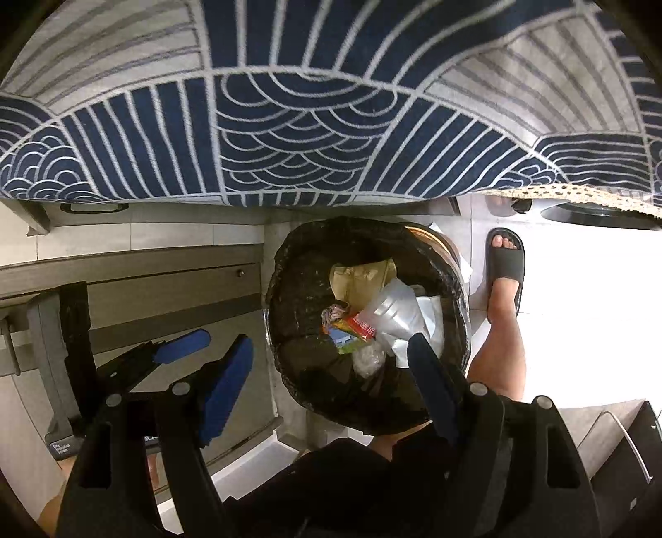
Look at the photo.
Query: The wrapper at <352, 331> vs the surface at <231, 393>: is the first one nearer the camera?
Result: no
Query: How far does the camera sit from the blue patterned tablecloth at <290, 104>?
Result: 7.7 centimetres
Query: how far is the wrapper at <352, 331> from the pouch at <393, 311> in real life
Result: 6.0 centimetres
